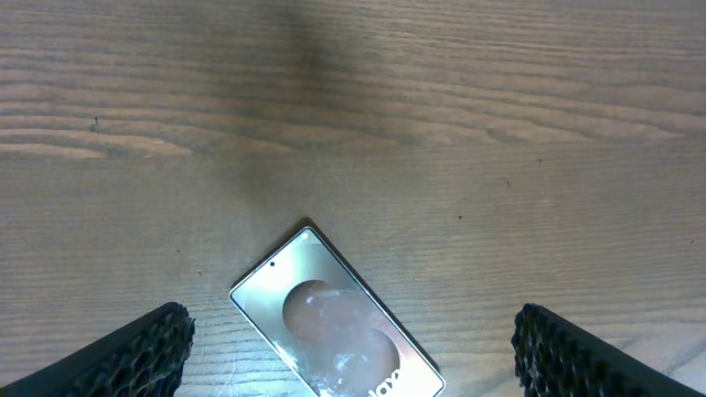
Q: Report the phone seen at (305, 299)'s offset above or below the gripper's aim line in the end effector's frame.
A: Down 10.7 centimeters
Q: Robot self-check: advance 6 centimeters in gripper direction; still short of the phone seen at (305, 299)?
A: Yep
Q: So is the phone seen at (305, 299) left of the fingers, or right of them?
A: Left
